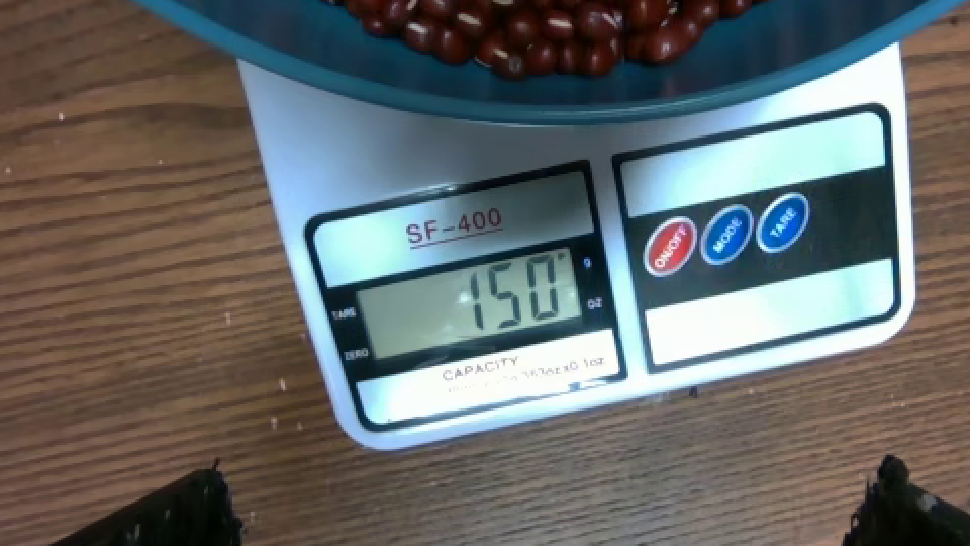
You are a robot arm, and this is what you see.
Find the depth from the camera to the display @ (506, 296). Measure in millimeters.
161
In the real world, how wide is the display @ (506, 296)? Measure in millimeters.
17
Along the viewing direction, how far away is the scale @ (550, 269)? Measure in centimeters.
16
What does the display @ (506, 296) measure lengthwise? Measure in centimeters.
5
